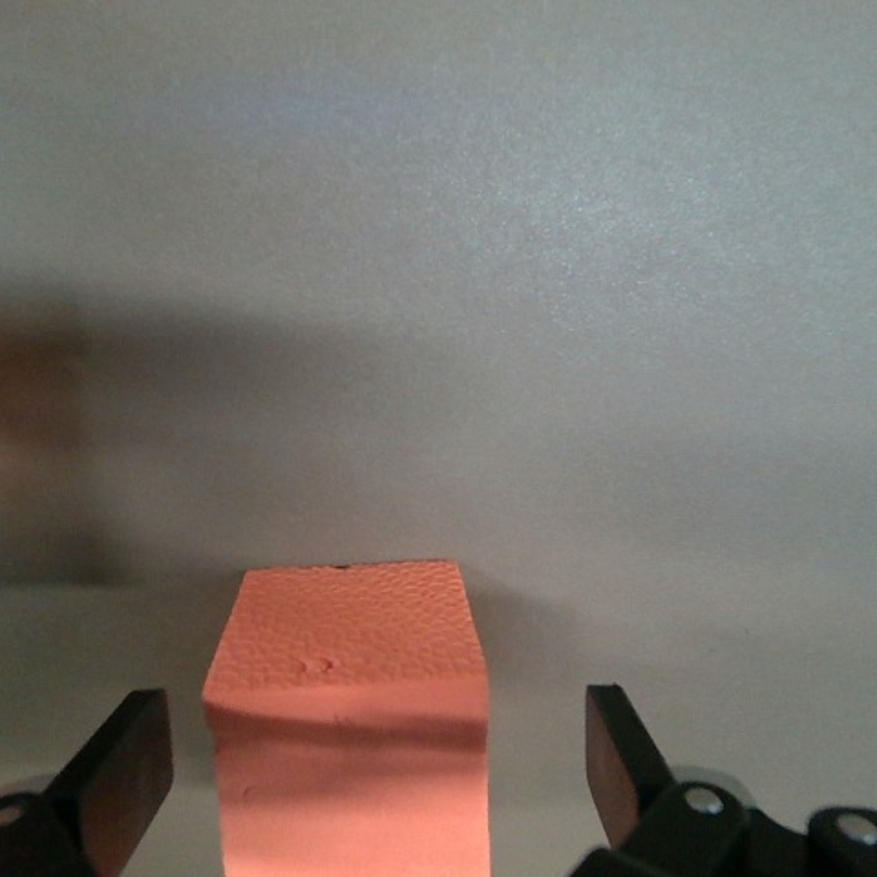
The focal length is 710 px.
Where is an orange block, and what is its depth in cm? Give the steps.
Pixel: (346, 689)
Edge pixels: (209, 721), (487, 718)
Apparent size = sqrt((487 - 209)**2 + (721 - 718)**2) = 278 px
True size ~ 5.7 cm
Distance from the camera = focal length * true size / apparent size = 710 * 5.7 / 278 = 14.6 cm
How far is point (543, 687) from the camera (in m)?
0.21
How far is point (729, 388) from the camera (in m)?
0.20
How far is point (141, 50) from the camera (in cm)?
16.6
